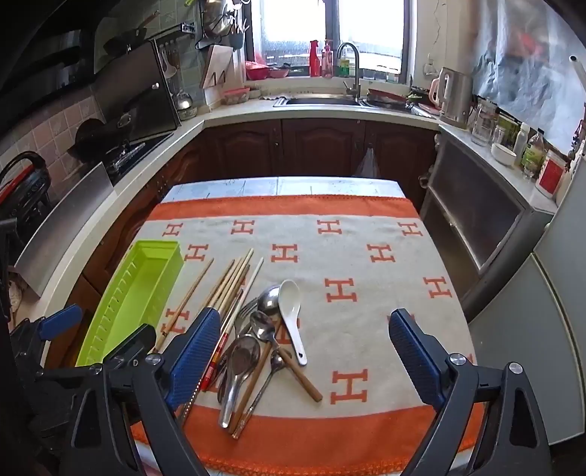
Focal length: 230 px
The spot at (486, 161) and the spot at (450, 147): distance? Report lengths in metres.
About 0.276 metres.

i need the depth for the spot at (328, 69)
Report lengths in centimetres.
About 114.7 centimetres.

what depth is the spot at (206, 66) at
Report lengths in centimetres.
About 81.2 centimetres.

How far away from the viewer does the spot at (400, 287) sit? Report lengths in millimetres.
About 339 millimetres.

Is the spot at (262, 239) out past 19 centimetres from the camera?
Yes.

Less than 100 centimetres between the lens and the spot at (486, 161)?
Yes.

